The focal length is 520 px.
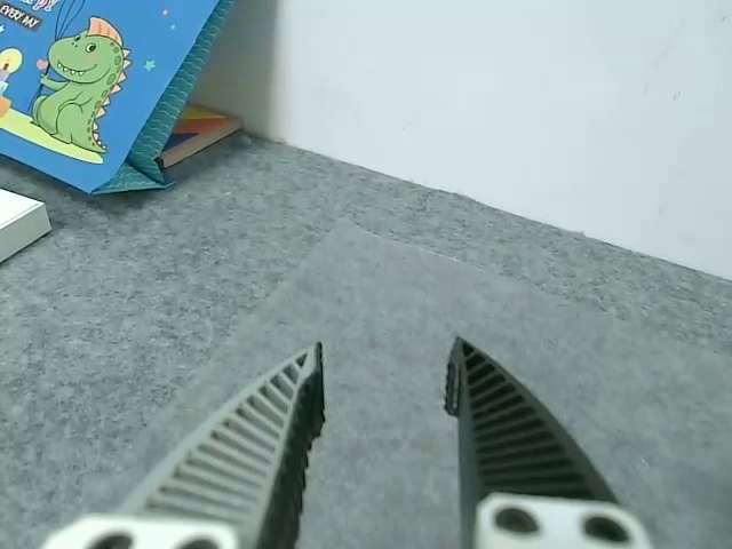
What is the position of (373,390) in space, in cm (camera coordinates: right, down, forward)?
(0.5, 6.4, 28.5)

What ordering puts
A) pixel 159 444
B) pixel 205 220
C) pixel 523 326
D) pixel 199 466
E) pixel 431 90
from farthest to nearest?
pixel 431 90 → pixel 205 220 → pixel 523 326 → pixel 159 444 → pixel 199 466

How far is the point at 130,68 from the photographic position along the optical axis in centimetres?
38.0

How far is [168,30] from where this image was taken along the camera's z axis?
383 millimetres

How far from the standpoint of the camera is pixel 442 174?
1.549ft

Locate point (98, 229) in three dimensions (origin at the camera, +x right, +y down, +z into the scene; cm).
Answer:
(-18.7, -3.2, 36.4)

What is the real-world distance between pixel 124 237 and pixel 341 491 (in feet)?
0.77

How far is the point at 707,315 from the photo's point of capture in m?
0.38

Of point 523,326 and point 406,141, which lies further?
point 406,141

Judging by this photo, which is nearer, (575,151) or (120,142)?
(120,142)

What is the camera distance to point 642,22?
361 millimetres

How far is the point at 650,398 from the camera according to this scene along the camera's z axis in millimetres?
310

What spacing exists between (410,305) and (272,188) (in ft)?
0.57

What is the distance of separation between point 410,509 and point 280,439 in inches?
6.47

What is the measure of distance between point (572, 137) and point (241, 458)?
402mm

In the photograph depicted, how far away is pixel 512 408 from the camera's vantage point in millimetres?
105

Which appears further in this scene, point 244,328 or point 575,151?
point 575,151

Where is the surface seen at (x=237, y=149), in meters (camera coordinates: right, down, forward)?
(-0.121, -0.119, 0.491)

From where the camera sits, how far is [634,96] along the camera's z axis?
386 mm

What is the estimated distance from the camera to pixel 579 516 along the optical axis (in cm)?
7.2

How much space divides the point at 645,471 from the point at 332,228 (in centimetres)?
26.0

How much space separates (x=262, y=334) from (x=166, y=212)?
0.489ft

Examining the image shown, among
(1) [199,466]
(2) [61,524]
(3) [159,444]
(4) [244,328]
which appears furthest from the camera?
(4) [244,328]
